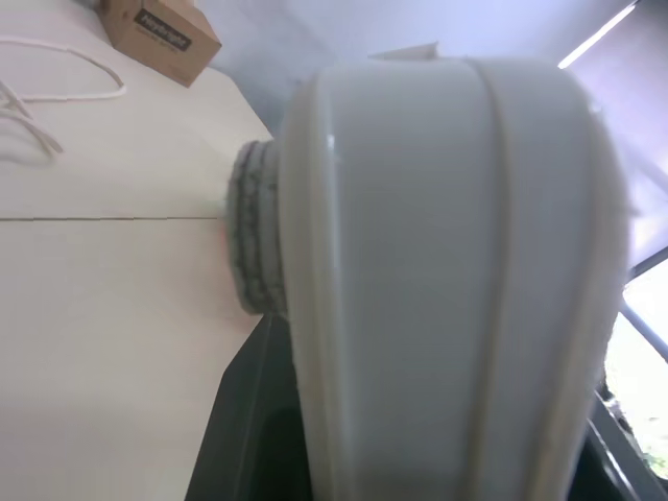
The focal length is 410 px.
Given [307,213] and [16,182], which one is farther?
[16,182]

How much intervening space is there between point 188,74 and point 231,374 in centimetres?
59.3

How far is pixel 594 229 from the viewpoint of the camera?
0.051 metres

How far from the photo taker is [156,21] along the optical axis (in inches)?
20.46

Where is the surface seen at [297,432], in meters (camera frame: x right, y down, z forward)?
(-0.005, 0.027, 0.061)

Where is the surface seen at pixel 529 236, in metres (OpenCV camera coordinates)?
(0.024, -0.002, 0.050)

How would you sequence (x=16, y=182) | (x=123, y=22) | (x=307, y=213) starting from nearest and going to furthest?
(x=307, y=213) < (x=16, y=182) < (x=123, y=22)

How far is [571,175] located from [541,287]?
14 millimetres

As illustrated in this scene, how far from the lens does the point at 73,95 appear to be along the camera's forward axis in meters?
0.358

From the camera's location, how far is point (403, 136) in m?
0.051

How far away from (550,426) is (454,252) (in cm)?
2.9

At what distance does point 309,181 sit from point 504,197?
24 mm

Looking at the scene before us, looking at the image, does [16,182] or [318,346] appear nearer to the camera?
[318,346]

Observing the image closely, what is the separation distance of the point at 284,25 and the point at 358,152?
886 mm

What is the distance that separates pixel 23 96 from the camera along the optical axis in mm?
314

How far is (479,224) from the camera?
51mm

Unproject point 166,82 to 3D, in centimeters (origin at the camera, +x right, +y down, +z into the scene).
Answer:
(-20.2, -20.4, 49.1)

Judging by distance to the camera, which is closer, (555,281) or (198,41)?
(555,281)

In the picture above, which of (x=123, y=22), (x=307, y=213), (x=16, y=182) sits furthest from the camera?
(x=123, y=22)

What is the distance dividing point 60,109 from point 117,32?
21.7 cm

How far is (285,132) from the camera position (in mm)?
54

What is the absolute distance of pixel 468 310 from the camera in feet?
0.171

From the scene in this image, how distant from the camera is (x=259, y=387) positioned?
6.2 centimetres
